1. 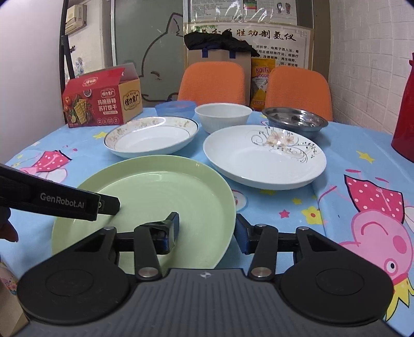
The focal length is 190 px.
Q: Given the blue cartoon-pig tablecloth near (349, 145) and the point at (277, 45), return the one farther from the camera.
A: point at (277, 45)
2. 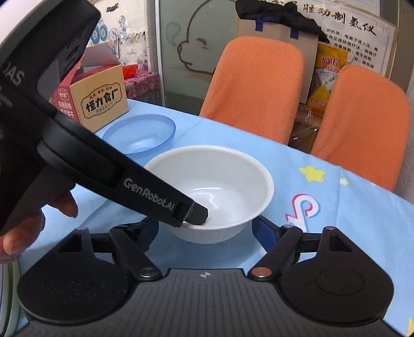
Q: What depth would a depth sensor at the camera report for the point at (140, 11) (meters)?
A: 1.229
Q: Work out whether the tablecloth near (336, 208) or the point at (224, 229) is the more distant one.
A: tablecloth near (336, 208)
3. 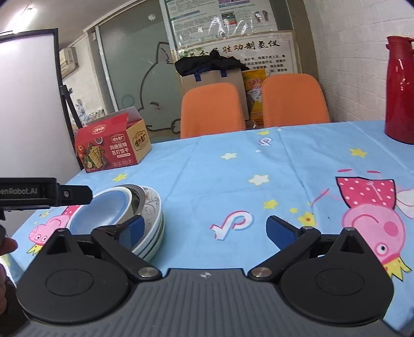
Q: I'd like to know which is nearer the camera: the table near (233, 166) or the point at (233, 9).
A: table near (233, 166)
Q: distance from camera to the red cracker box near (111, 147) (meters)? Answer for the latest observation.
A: 0.528
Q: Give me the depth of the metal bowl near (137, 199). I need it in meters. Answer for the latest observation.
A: 0.241
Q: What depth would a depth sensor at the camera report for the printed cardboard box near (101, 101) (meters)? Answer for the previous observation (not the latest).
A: 0.309
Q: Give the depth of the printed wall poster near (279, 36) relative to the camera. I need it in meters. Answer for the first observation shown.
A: 1.060
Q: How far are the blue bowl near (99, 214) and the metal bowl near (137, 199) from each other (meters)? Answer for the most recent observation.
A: 0.083
